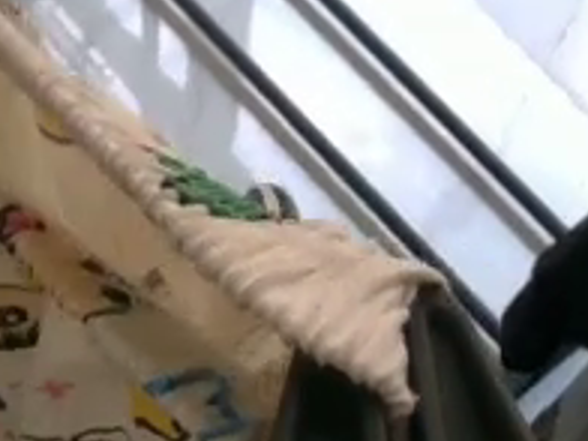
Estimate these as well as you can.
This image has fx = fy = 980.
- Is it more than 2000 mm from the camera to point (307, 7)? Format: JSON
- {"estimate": false}
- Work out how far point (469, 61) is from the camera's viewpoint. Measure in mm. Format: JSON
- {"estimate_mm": 1124}
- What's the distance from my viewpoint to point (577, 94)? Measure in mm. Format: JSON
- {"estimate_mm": 1119}
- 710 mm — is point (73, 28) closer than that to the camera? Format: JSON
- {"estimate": false}
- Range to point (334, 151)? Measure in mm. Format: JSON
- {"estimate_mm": 1044}
